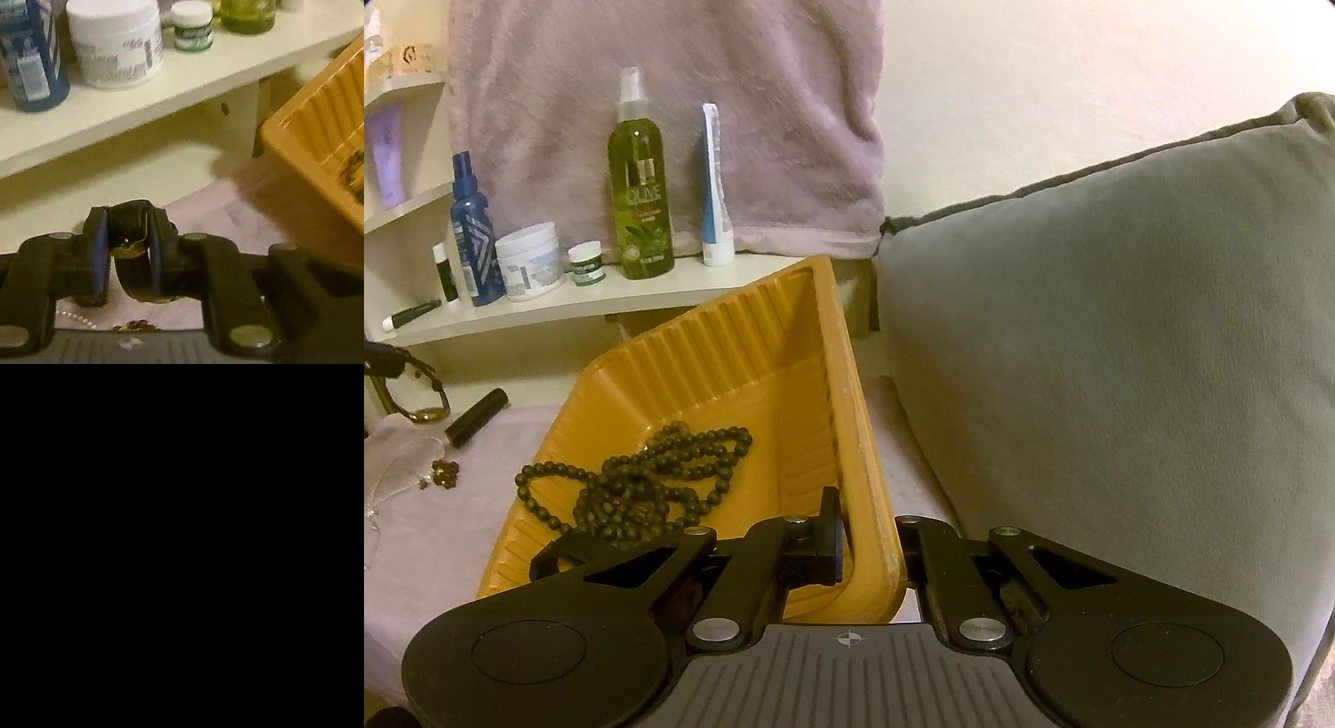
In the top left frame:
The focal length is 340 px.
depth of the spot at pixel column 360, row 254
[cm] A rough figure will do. 25
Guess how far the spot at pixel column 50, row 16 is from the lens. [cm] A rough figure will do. 19
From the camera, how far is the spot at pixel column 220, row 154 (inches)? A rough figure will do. 13
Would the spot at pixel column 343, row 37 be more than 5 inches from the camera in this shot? yes
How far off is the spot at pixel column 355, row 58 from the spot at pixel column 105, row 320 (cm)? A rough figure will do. 27
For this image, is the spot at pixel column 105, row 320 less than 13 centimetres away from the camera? no
